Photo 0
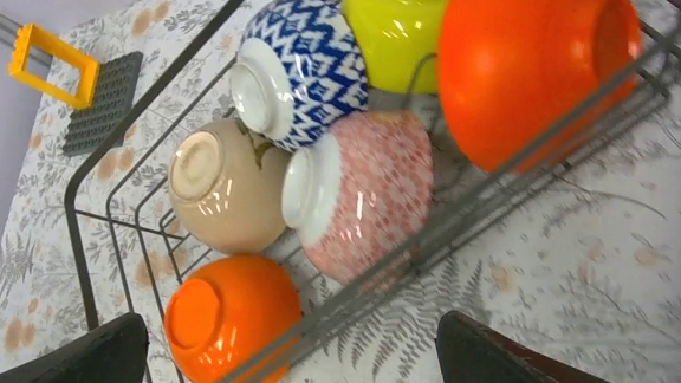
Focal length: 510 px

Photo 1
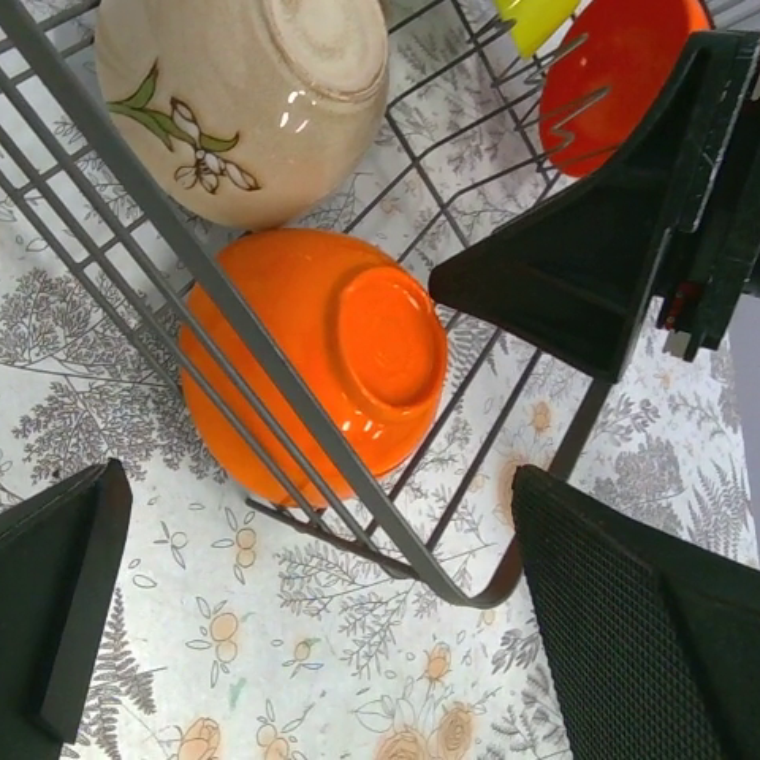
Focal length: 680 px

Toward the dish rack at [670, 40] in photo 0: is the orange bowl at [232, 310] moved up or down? up
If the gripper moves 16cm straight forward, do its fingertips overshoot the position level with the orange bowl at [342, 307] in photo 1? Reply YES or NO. YES
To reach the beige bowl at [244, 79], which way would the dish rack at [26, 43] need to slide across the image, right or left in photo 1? right
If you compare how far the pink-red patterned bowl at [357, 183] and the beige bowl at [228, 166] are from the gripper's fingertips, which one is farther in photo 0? the beige bowl
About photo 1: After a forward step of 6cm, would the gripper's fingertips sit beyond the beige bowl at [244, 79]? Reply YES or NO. NO
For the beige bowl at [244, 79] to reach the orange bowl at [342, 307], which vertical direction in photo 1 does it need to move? down
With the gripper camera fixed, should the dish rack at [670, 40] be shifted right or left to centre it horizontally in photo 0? left
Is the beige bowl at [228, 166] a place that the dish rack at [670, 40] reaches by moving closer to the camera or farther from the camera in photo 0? farther
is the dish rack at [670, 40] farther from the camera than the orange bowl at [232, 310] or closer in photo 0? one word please closer
